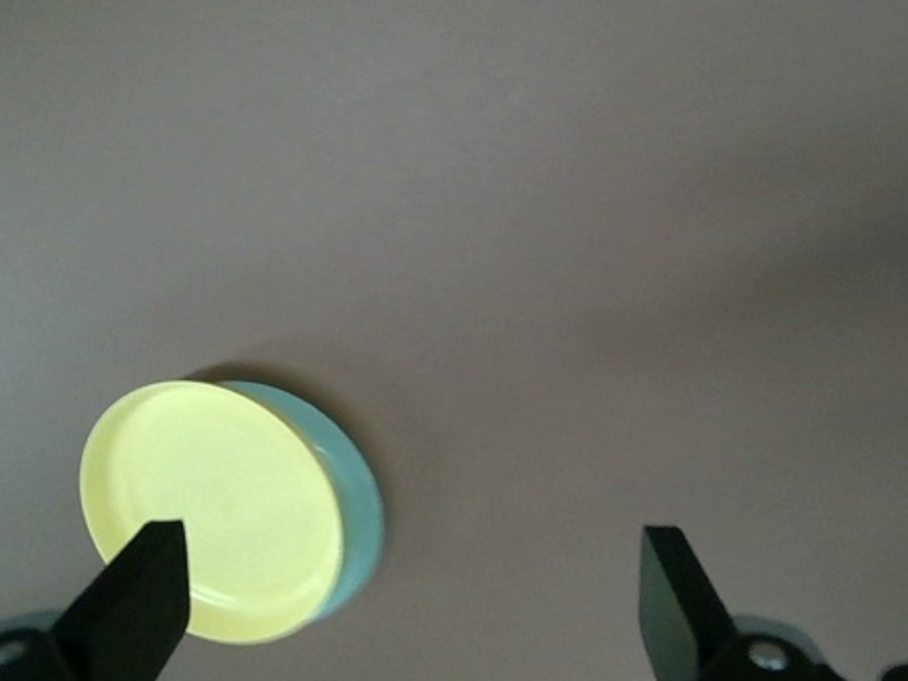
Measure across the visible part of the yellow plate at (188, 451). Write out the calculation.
Real size ≈ 18.7 cm
Opposite edges: (103, 414), (325, 600)
Size in pixels = √((325 - 103)² + (600 - 414)²) = 290 px
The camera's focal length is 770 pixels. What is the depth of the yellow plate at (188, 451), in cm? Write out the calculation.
Distance = focal length × real size / size in pixels = 770 × 18.7 / 290 = 49.7 cm
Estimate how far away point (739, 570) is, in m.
0.464
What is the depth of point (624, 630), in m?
0.491
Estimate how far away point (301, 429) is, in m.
0.479
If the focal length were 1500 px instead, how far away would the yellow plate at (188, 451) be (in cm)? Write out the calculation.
Distance = focal length × real size / size in pixels = 1500 × 18.7 / 290 = 96.7 cm
